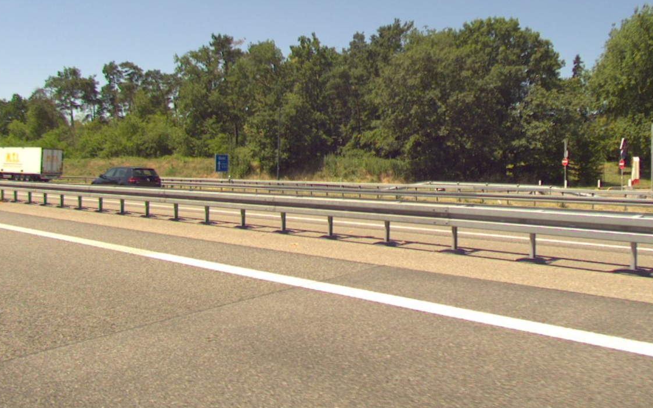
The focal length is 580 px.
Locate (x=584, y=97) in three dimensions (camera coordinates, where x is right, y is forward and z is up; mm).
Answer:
(22500, 49274, 8988)

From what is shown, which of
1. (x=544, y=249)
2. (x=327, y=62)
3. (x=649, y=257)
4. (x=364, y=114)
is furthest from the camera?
(x=364, y=114)

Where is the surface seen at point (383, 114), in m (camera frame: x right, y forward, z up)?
(5.53, 54.87, 8.37)

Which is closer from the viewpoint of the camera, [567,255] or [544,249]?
[567,255]

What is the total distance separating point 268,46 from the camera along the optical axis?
68860mm

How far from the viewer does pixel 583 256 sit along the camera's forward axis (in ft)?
27.9

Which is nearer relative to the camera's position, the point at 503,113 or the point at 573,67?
the point at 503,113

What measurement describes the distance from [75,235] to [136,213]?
508 cm

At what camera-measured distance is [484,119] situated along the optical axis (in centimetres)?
5426

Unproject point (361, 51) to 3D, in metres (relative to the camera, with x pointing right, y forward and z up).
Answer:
(4.30, 68.07, 17.77)

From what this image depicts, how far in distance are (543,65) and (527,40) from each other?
2762 mm

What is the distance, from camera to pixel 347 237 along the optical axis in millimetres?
10840

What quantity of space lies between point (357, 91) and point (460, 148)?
61.6 feet

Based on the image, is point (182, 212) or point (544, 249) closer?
point (544, 249)

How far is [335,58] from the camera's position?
69970mm

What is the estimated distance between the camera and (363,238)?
35.3 ft

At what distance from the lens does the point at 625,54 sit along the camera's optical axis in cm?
6273

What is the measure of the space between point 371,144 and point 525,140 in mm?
21066

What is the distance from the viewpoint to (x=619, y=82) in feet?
201

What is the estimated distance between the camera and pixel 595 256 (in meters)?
8.53

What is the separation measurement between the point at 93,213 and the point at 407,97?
1609 inches

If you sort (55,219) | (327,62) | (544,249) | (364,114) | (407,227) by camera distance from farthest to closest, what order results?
(364,114) > (327,62) > (55,219) > (407,227) > (544,249)

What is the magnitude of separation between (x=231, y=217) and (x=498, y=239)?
7430mm
